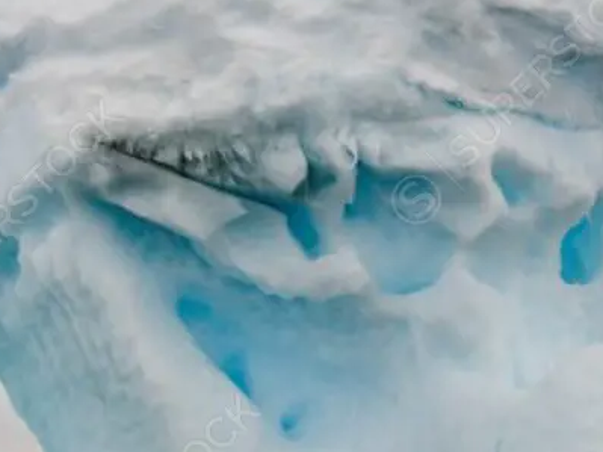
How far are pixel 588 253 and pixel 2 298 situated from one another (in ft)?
13.8

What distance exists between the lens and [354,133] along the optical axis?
12180 mm

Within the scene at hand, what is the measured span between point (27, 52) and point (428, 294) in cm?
318

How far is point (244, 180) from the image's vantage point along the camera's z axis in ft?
40.1

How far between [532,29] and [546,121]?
68cm

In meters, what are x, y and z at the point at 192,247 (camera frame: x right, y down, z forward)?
(-0.75, 0.15, 12.68)

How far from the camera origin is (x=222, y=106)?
470 inches

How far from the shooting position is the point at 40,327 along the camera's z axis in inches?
512

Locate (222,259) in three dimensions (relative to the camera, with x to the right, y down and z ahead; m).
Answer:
(-0.53, 0.22, 12.46)

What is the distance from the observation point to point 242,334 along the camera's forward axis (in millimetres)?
12983

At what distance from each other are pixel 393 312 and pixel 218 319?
1378mm

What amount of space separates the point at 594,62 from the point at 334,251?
2135 millimetres

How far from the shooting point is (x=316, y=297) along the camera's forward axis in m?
12.3

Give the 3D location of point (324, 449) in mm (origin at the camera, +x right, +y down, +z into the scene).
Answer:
(154, 1518, 12524)

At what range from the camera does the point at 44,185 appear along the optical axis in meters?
12.3

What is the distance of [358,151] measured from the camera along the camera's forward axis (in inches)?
481

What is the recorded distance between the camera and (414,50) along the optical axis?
12.2m

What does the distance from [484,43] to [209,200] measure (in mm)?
2076
